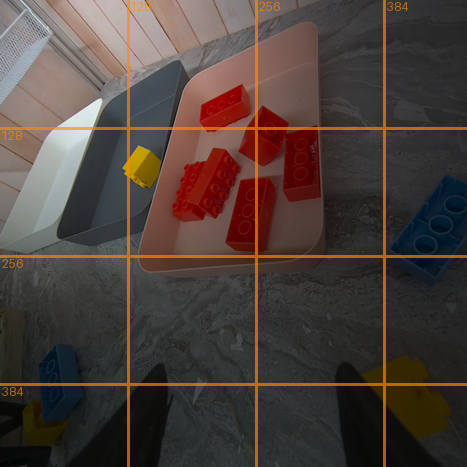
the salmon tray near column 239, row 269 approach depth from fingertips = 12 cm.
